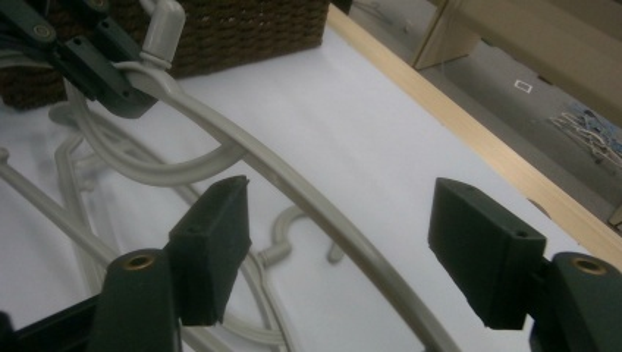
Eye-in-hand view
I want to know how far the spot at (412, 238) is from the spot at (550, 156).
A. 93.4 cm
B. 169.4 cm
B.

need distance the spot at (166, 121) to the spot at (534, 267)
A. 49.5 cm
B. 33.5 cm
B.

distance from camera to the spot at (200, 175)?
A. 13.9 cm
B. 9.0 cm
C. 21.5 cm
D. 5.9 cm
A.

Can you tell how far the spot at (412, 238) is from the camera?
A. 18.0 cm
B. 30.2 cm
C. 84.9 cm
D. 50.6 cm
B.

Quick check: how far is the spot at (432, 166) from the spot at (200, 175)?
A. 54.5 cm
B. 29.7 cm
B.

Is the spot at (219, 289) more than 3 cm from where the picture was taken?
A. Yes
B. No
A.

camera distance: the spot at (550, 156) less than the spot at (432, 166)?
A. Yes
B. No
B.

Could you estimate how far the spot at (166, 121) is from the camera?
A. 7.0 cm
B. 15.2 cm
C. 32.8 cm
C.

